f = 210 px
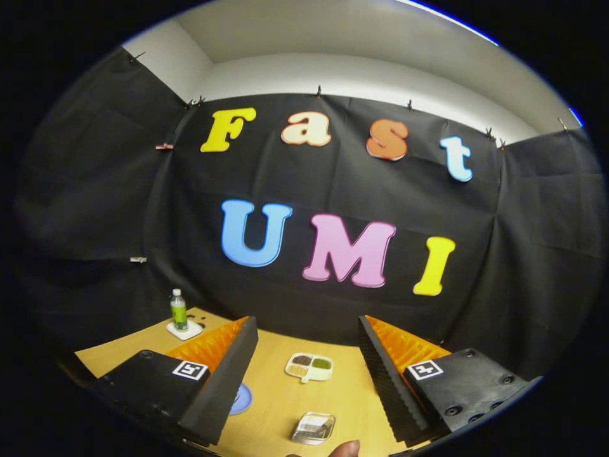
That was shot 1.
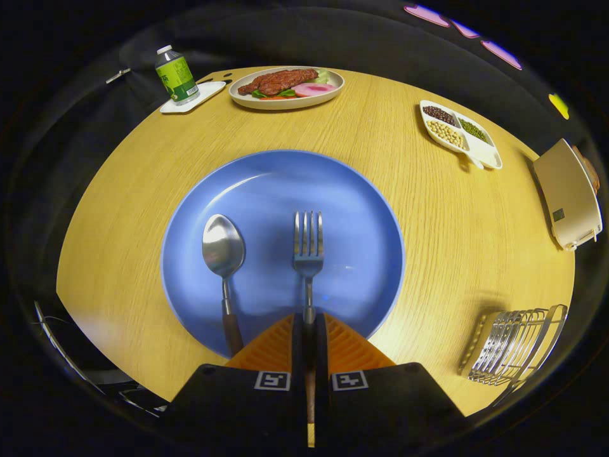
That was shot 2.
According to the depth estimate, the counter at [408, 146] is 230 millimetres from the camera.
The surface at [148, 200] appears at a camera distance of 215 millimetres.
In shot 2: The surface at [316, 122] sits 253 millimetres from the camera.
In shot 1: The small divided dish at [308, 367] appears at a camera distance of 545 millimetres.
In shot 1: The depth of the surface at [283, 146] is 886 millimetres.
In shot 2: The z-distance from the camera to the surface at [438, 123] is 236 millimetres.
